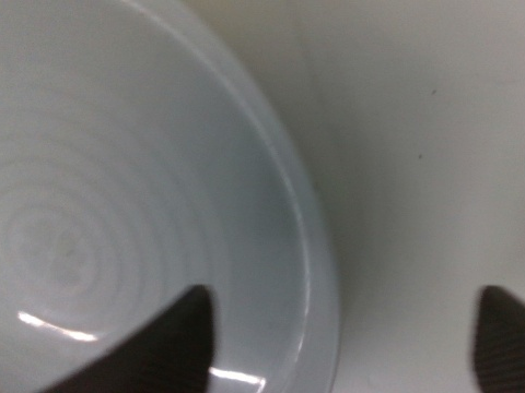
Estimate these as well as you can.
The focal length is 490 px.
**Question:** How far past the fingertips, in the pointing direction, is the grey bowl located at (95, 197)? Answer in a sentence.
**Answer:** The gripper's remaining advance to be level with the grey bowl located at (95, 197) is 3.8 cm.

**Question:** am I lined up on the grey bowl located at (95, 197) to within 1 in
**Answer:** Nope.

